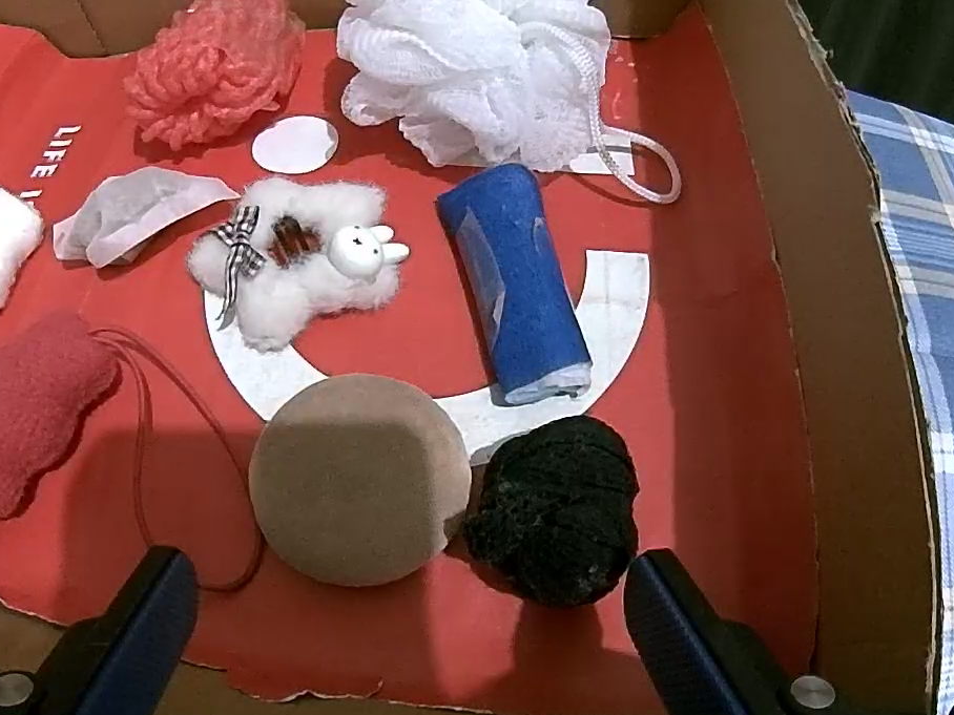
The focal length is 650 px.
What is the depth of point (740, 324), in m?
0.157
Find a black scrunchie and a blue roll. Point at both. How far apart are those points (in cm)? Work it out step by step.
Black scrunchie: pixel (555, 508), depth ≈ 12.7 cm
Blue roll: pixel (513, 288), depth ≈ 16.9 cm
Gap in the image plane ≈ 5.0 cm
Depth gap = 16.9 - 12.7 = 4.2 cm
Total distance = √(gap in the image plane² + depth gap²) = √(5.0² + 4.2²) = 6.5 cm
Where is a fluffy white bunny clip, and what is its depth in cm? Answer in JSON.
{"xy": [297, 261], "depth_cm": 18.0}
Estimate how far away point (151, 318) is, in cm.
19.4
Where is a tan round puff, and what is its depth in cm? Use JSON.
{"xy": [360, 492], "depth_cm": 15.2}
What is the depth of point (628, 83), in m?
0.224
